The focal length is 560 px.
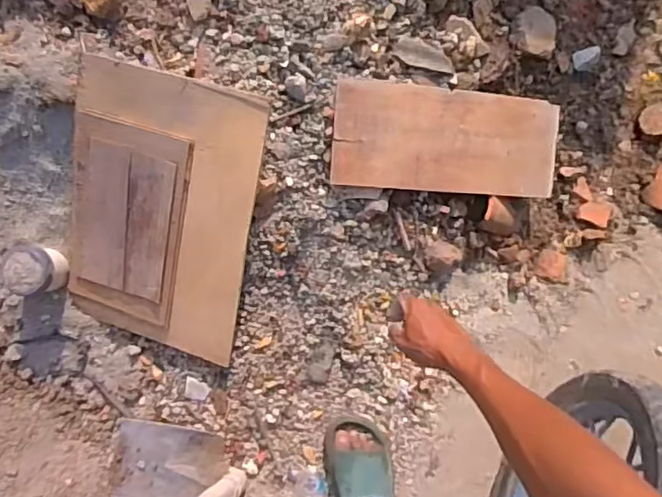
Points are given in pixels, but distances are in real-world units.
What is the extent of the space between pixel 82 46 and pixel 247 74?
303 millimetres

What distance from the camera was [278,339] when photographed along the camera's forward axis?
1.148 meters

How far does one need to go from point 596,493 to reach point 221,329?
758 millimetres

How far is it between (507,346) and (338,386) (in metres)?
0.369

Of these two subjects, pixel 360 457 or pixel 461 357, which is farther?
pixel 360 457

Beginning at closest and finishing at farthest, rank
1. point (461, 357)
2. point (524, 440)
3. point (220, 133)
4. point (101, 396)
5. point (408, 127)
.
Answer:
point (524, 440) < point (461, 357) < point (220, 133) < point (408, 127) < point (101, 396)

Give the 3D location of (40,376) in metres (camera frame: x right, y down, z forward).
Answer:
(-0.611, 0.266, 1.141)

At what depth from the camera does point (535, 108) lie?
117.6cm

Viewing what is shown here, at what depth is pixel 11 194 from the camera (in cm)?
107.4

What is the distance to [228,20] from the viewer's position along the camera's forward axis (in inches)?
38.08

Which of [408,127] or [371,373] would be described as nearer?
[408,127]

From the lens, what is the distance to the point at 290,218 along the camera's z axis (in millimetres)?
1069

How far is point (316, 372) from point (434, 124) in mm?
546

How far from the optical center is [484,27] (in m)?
1.167

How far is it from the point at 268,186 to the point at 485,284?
531 mm

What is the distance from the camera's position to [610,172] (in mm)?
1339

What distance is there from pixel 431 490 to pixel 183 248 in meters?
0.707

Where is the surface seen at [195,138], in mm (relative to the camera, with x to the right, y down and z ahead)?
(-234, -189, 924)

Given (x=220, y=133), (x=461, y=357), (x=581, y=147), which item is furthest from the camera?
(x=581, y=147)

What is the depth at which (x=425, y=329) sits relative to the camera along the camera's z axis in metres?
0.681

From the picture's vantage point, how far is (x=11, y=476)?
1056 mm

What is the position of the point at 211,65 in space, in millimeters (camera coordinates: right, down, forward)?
(-220, -336, 977)

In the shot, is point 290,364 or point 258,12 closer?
point 258,12
